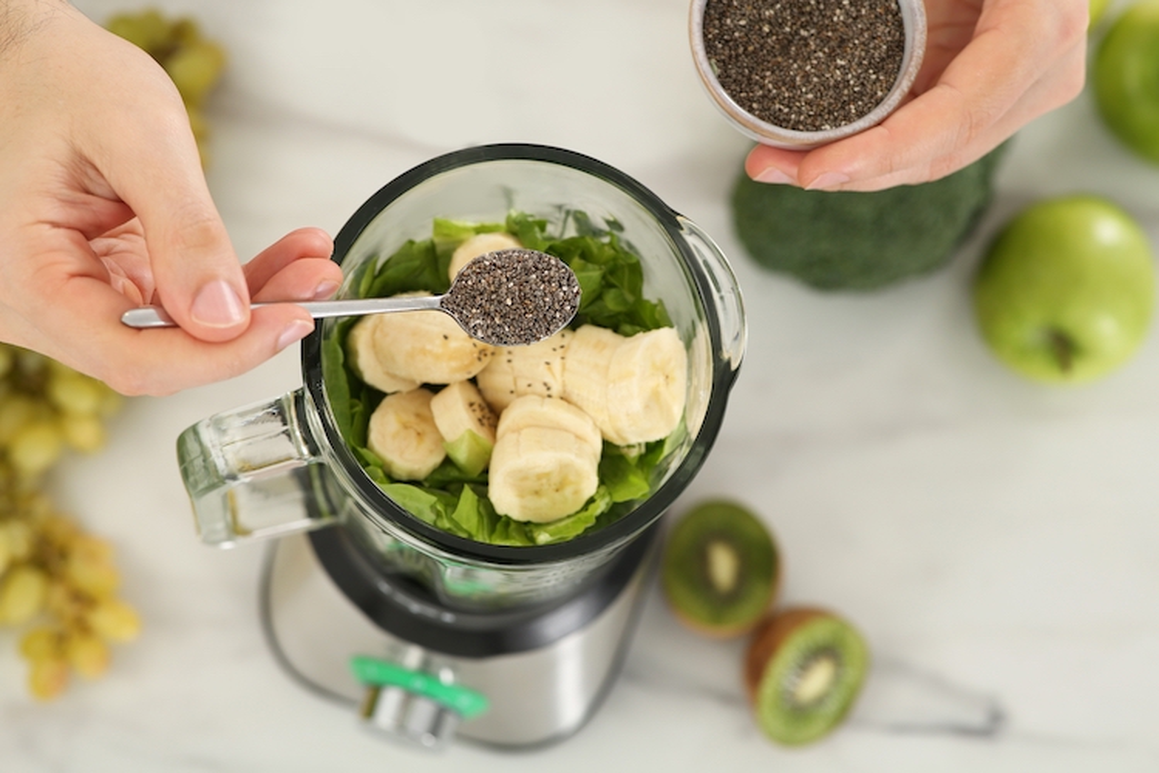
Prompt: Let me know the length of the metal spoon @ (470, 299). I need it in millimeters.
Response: 139 millimeters.

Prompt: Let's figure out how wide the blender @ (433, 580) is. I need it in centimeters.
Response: 21.1 centimeters.

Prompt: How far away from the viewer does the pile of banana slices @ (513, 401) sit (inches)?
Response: 17.9 inches.

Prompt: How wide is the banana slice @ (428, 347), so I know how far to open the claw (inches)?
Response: 1.4 inches.

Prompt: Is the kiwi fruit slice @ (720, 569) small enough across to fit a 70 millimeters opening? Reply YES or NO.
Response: YES.

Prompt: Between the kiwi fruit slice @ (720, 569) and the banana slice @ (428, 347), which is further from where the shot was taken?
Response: The kiwi fruit slice.

